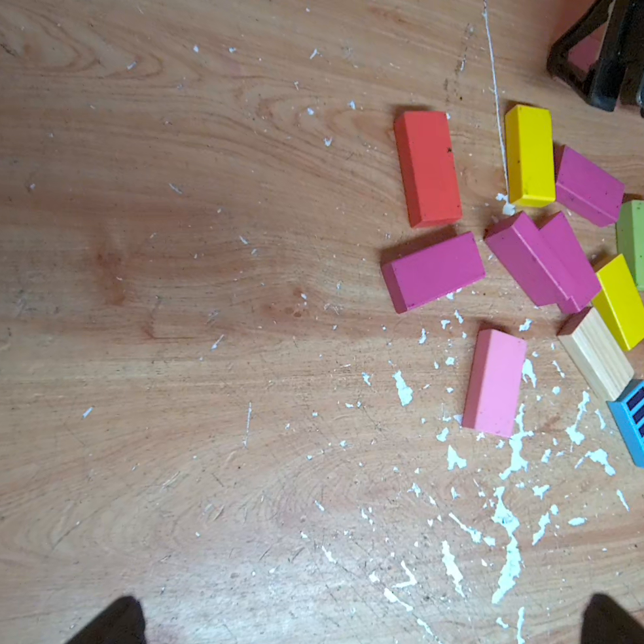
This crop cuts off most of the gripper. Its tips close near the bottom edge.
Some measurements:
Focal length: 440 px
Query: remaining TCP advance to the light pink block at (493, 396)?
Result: 17.3cm.
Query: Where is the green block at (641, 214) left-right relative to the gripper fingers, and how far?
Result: 20.4cm to the right.
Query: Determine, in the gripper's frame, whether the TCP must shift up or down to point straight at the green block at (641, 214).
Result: Up.
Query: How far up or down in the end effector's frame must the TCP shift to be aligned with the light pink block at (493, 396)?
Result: 4.9cm down.
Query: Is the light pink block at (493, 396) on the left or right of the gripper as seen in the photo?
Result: Right.
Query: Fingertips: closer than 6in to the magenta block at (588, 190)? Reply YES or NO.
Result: NO.
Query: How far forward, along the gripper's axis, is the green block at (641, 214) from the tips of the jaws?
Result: 27.3cm.
